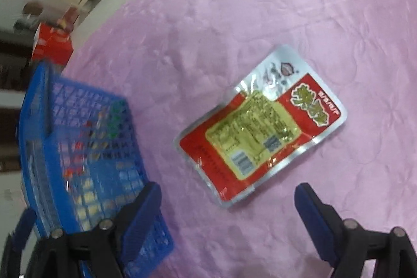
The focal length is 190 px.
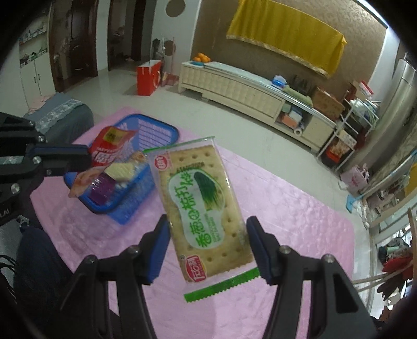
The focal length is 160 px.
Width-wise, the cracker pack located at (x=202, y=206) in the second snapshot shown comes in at two inches.
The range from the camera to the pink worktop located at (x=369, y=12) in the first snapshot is five inches.
